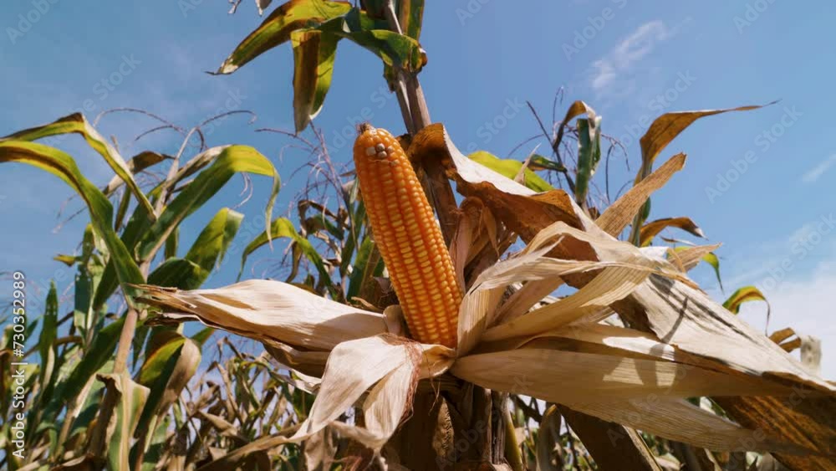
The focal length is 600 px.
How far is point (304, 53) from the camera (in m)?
0.813
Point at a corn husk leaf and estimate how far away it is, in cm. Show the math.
Pixel: (272, 313)
Endpoints: (145, 296), (385, 330)
Span in the image = sqrt((385 - 145)^2 + (330 - 296)^2) = 242 px
Real span: about 20.6 cm
Distance = focal length * real span / span in the image = 600 * 20.6 / 242 = 51.1 cm
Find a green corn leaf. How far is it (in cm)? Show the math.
Pixel: (206, 191)
Endpoints: (136, 249), (263, 156)
Span in the image = sqrt((263 - 136)^2 + (249 - 156)^2) = 157 px
Real span: about 23.6 cm
Distance = focal length * real span / span in the image = 600 * 23.6 / 157 = 90.2 cm
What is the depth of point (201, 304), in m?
0.504
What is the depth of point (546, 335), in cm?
46.2
